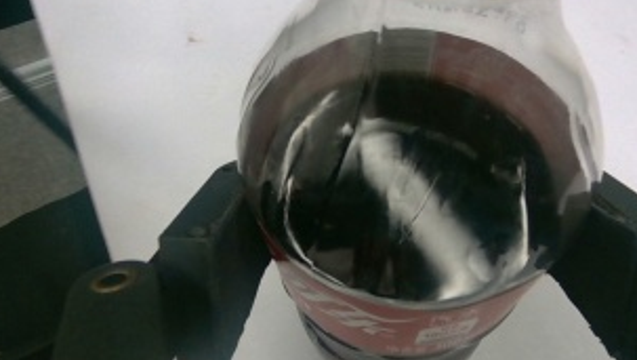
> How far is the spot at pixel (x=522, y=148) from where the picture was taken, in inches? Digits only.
2.7
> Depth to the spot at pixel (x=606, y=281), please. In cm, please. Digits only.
7.8
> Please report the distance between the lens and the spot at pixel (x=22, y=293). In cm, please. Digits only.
31.3
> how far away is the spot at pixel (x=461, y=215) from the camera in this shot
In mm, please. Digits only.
68
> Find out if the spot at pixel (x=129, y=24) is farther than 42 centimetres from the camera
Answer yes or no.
No
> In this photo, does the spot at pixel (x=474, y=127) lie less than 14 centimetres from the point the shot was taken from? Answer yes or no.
Yes
